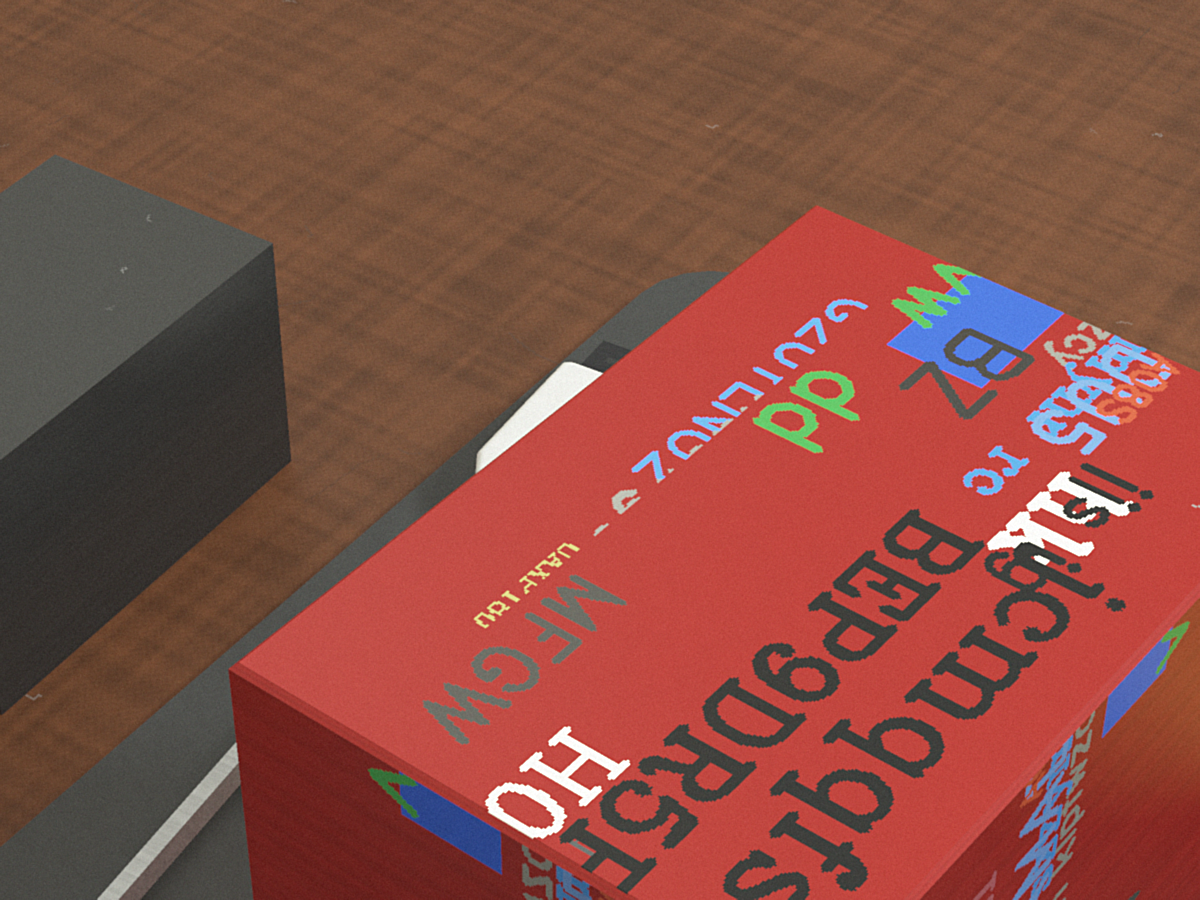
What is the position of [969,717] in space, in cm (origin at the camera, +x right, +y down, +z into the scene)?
(3.6, 2.6, 28.6)

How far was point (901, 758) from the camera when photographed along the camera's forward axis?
0.924ft

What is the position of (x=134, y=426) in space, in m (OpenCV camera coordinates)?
(-0.066, -0.003, 0.413)

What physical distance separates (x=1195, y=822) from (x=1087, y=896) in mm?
28

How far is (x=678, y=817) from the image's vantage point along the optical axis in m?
0.28

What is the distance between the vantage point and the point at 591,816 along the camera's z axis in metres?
0.28

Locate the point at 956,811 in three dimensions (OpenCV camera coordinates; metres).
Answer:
(0.034, 0.034, 0.276)

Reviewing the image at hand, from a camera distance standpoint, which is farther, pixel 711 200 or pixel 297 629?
pixel 711 200

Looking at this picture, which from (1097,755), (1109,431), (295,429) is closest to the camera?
(1097,755)

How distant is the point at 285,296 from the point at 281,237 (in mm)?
17

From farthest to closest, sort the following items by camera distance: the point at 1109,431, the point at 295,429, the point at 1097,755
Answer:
the point at 295,429
the point at 1109,431
the point at 1097,755

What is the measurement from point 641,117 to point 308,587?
5.39 inches

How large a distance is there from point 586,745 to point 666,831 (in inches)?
0.53

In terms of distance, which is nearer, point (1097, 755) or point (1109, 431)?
point (1097, 755)

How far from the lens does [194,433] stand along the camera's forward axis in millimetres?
427

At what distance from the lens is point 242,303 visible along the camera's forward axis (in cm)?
42.6

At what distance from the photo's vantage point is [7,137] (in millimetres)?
522

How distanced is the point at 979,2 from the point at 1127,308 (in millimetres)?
97

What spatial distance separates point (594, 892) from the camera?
27.0cm

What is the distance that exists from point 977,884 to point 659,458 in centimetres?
6.1

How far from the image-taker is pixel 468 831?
10.98 inches

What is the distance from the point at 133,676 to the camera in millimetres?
417
